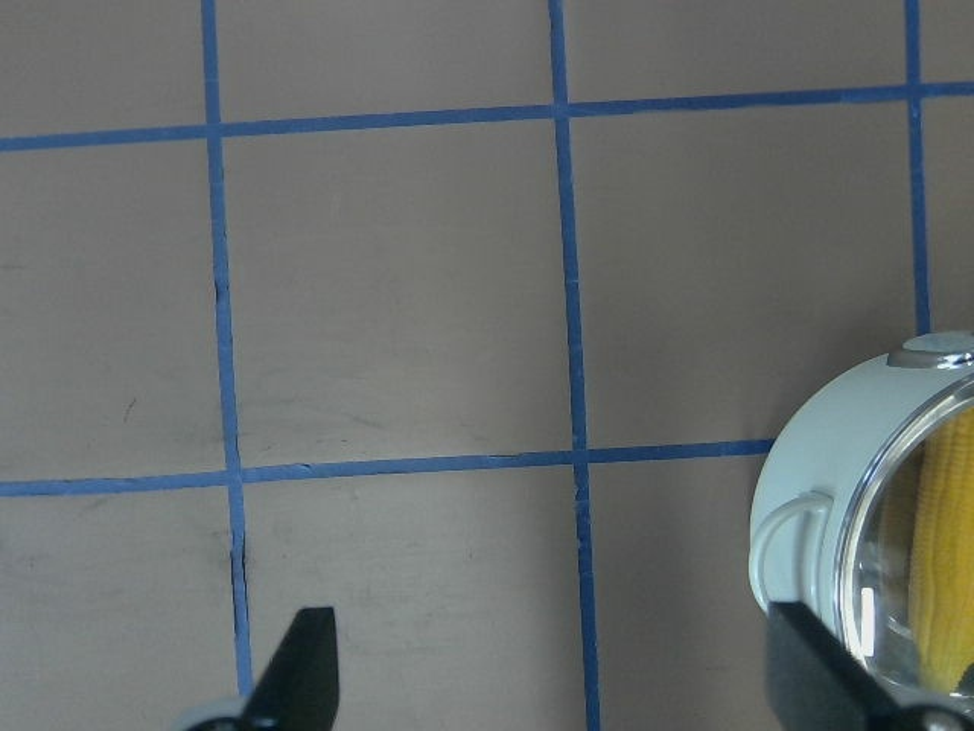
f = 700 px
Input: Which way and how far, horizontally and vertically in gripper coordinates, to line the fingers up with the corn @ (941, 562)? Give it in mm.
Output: right: 250 mm and down: 82 mm
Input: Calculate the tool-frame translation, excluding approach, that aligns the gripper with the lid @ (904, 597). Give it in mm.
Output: right: 244 mm and down: 114 mm
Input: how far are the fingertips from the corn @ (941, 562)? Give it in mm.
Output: about 357 mm
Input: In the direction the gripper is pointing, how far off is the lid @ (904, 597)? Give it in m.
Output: about 0.264 m
